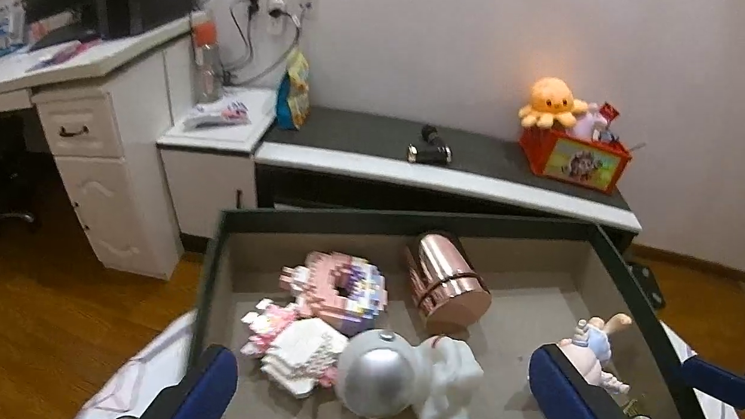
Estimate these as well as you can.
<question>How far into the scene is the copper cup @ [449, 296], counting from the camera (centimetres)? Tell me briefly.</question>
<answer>Along the camera's viewing axis, the copper cup @ [449, 296] is 20.8 cm out.</answer>
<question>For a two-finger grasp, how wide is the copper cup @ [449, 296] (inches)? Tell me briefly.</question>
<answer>To fit around the copper cup @ [449, 296], the fingers should spread 1.6 in.</answer>
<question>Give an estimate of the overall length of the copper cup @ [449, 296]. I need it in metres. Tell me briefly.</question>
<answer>The physical length of the copper cup @ [449, 296] comes to roughly 0.065 m.</answer>
